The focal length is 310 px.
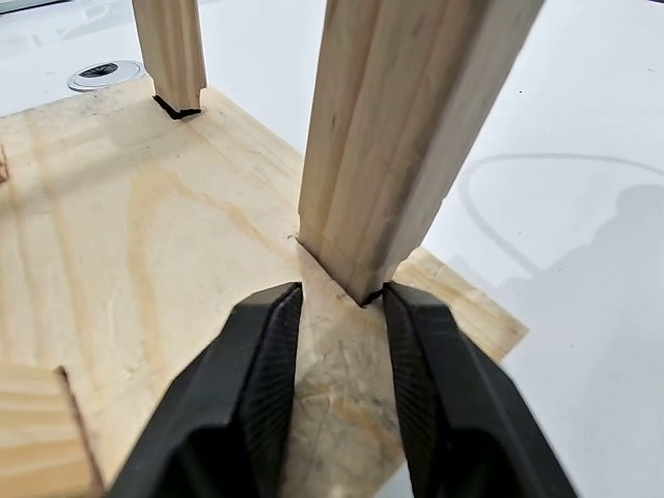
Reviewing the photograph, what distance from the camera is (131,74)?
0.696 ft

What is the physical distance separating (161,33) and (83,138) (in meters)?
0.066

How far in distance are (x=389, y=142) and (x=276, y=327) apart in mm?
49

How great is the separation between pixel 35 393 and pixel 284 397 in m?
0.064

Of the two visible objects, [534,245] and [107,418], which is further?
[534,245]

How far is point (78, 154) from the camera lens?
0.152 metres

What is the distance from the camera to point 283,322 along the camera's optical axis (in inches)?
2.99

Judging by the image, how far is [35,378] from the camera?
0.083 meters

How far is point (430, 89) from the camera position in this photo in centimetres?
6.1

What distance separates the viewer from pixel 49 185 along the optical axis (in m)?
0.137

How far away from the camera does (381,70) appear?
6.7cm

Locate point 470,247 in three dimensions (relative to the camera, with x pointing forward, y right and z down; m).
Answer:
(0.146, 0.061, -0.011)

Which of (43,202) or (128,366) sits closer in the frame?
(128,366)

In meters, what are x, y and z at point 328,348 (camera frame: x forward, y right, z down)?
(0.097, -0.003, 0.024)

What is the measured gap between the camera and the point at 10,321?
3.88 inches

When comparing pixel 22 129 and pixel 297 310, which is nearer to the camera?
pixel 297 310
